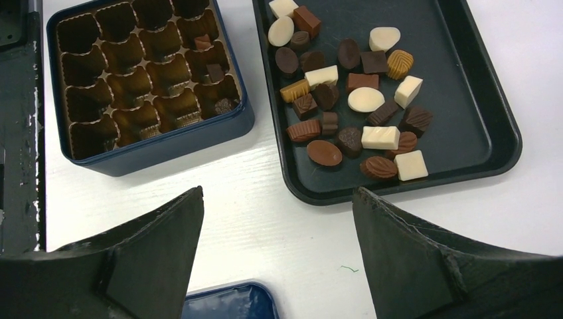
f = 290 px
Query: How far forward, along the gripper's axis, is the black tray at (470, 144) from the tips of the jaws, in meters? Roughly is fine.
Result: Approximately 0.13 meters
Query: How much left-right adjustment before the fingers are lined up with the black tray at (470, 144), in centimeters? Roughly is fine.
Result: Right: 21 centimeters
